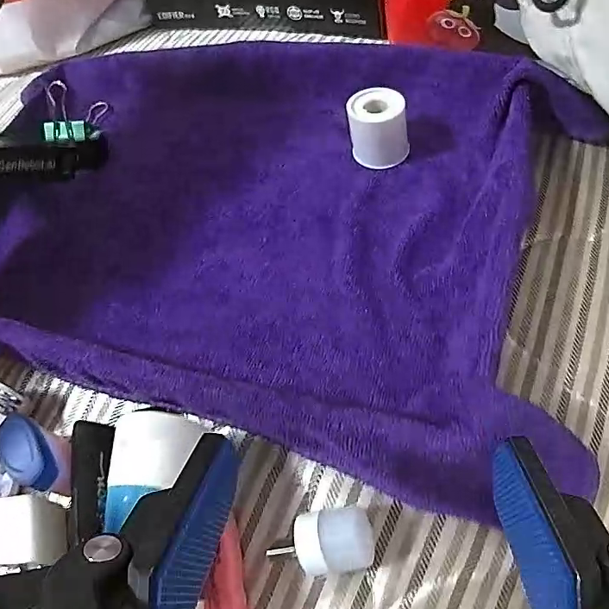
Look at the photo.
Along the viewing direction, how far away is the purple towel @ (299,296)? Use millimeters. Estimated at 226 mm.
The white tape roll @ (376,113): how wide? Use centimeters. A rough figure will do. That'd be about 3 cm.
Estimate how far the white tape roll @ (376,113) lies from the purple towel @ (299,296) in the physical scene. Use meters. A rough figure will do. Close to 0.10 m.
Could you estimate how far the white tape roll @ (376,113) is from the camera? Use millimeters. The white tape roll @ (376,113) sits about 251 mm away.
